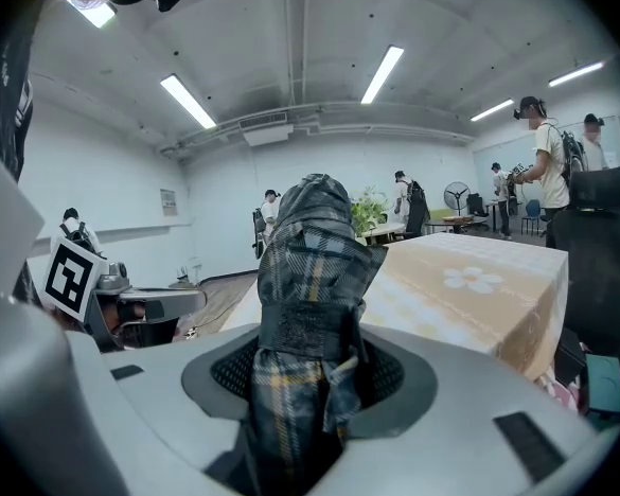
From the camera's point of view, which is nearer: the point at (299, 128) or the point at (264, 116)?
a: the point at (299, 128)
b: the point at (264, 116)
b: the point at (264, 116)
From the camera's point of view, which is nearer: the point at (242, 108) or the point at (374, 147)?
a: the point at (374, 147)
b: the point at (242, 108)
b: the point at (242, 108)
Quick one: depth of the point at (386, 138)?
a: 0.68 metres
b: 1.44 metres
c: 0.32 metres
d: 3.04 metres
d: 3.04 metres
